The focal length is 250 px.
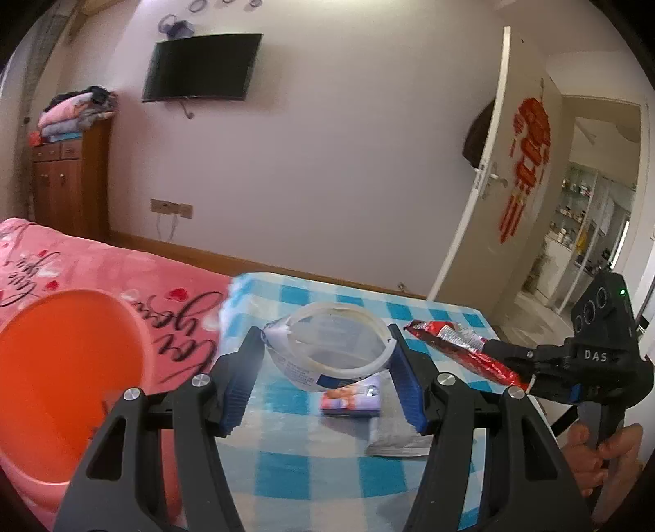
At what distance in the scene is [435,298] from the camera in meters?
1.248

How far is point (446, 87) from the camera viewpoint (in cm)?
107.2

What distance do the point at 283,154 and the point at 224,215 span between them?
523 millimetres

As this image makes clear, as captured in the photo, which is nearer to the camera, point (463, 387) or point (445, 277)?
point (463, 387)

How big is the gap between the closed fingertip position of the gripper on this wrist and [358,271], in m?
1.538

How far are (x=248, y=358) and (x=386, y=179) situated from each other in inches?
56.56

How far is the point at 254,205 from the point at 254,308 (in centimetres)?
114.8

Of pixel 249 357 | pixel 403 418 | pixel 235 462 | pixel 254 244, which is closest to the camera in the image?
pixel 249 357

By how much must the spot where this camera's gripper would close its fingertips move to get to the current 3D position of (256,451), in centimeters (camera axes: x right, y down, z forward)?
(-7.3, 16.6, 8.2)

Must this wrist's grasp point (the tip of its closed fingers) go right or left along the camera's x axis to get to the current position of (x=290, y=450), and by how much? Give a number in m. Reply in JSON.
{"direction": "left", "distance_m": 0.037}

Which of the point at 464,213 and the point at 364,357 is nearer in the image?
the point at 364,357

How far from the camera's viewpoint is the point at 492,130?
0.861 meters

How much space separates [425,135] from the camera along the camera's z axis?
122.6 centimetres

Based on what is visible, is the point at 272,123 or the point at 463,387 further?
the point at 272,123

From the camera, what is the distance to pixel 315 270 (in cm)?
164.6

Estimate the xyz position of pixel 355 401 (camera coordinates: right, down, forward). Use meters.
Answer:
(0.038, 0.159, 0.266)

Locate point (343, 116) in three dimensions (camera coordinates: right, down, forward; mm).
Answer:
(106, -822, 1195)

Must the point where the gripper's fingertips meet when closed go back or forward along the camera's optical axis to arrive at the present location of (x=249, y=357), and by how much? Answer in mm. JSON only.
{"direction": "back", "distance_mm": 39}

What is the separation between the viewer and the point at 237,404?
7.4 centimetres

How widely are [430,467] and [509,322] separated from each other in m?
2.544

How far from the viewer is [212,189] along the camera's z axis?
4.534ft

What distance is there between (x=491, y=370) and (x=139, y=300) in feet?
2.131

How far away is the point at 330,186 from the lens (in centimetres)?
138.9

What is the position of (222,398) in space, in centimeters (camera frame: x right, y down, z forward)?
(-3.2, 4.2, 6.8)

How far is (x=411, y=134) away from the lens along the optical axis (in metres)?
1.230

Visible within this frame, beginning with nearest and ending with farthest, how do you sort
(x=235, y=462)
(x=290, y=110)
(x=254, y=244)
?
(x=235, y=462), (x=290, y=110), (x=254, y=244)

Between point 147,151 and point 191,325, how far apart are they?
1.464 metres
